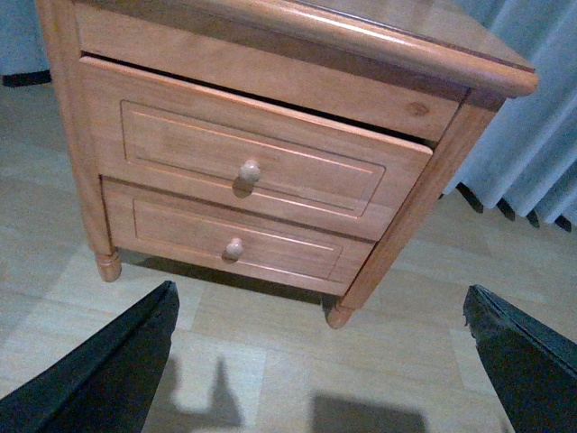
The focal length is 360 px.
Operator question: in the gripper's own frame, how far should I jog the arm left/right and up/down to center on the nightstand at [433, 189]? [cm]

right 15.3, down 10.0

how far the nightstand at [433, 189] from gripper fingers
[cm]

33.9

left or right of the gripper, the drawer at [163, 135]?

left

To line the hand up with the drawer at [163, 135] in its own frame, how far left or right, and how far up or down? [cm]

left 14.1, down 4.2

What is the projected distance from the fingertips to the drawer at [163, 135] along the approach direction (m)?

0.299

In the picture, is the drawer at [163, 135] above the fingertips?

yes

